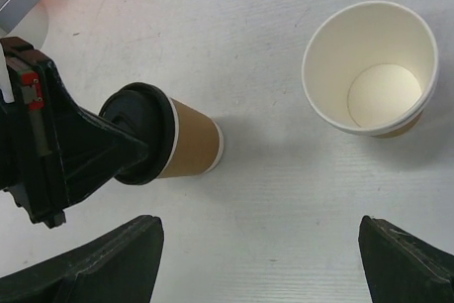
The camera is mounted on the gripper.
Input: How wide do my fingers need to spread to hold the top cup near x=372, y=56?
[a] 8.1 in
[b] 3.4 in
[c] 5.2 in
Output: [b] 3.4 in
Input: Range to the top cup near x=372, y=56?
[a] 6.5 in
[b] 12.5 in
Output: [b] 12.5 in
